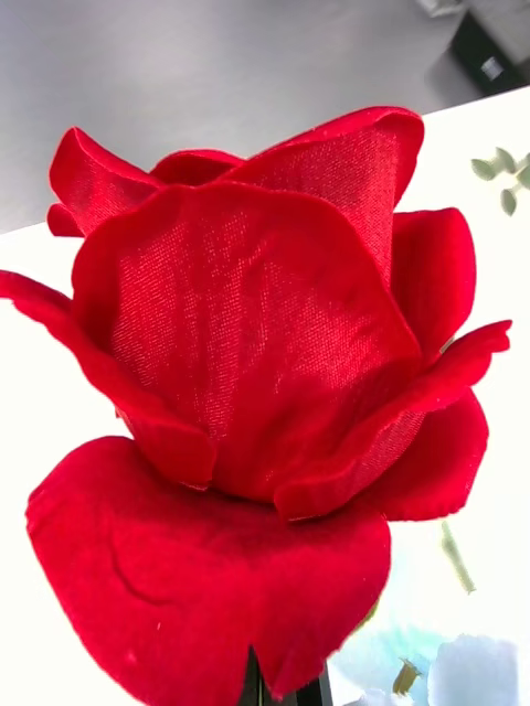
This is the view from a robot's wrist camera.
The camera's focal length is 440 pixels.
How far from the camera would you say pixel 154,68 is in inches? A rough figure will do. 64 inches
What's nearer the camera in this picture, pixel 499,391 or pixel 65,110? Pixel 499,391
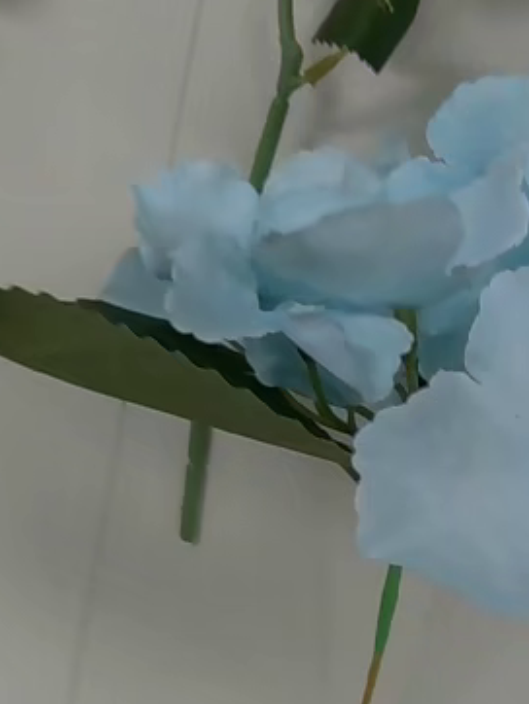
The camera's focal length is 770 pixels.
How far from the camera would you say pixel 152,137 is in inches? A rough figure will do. 11 inches
What's nearer the camera in this picture, pixel 459,436 or pixel 312,584? Pixel 459,436
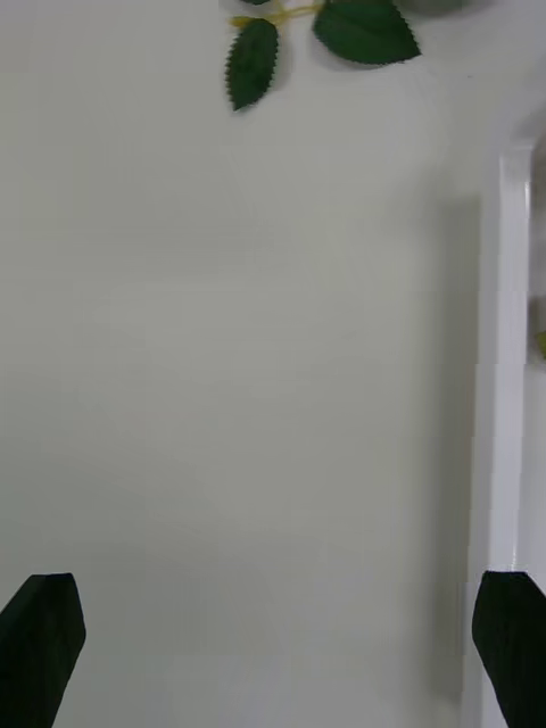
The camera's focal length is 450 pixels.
How far from the camera would you say pixel 495,87 is in inches? A rough figure will do. 9 inches
What's nearer the camera in this picture, pixel 520,283 or pixel 152,246? Pixel 520,283
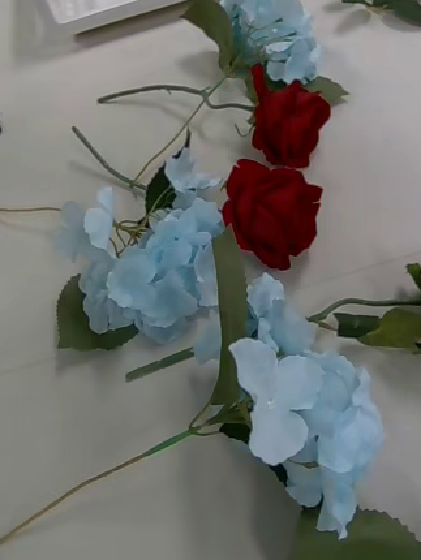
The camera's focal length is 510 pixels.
How far from the camera would you say pixel 141,166 is in inches? A rough figure will do. 22 inches
What's nearer the camera in this picture, pixel 338,110 or pixel 227,442? Pixel 227,442
